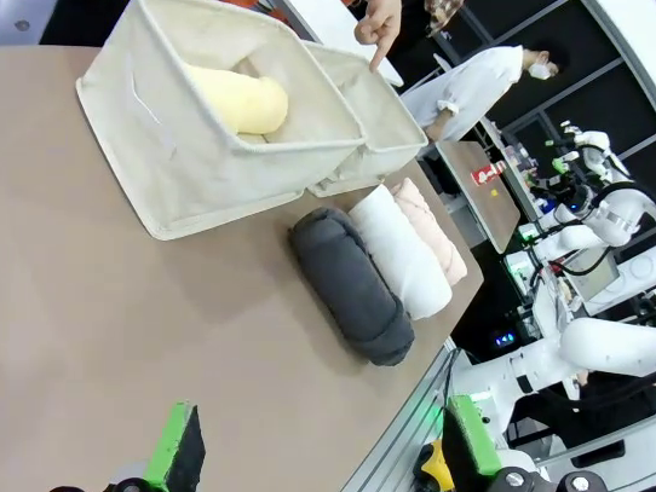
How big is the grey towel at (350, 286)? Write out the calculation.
Physical span: about 20.7 cm
Edges: (306, 216), (397, 361)
Apparent span = sqrt((397 - 306)^2 + (361 - 216)^2) = 171 px
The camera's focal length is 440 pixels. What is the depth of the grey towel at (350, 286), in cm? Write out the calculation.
Distance = focal length * physical span / apparent span = 440 * 20.7 / 171 = 53.3 cm
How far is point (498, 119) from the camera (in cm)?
375.8
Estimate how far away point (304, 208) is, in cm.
61.4
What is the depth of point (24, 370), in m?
0.261
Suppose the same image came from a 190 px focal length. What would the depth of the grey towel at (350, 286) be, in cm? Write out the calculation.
Distance = focal length * physical span / apparent span = 190 * 20.7 / 171 = 23.0 cm
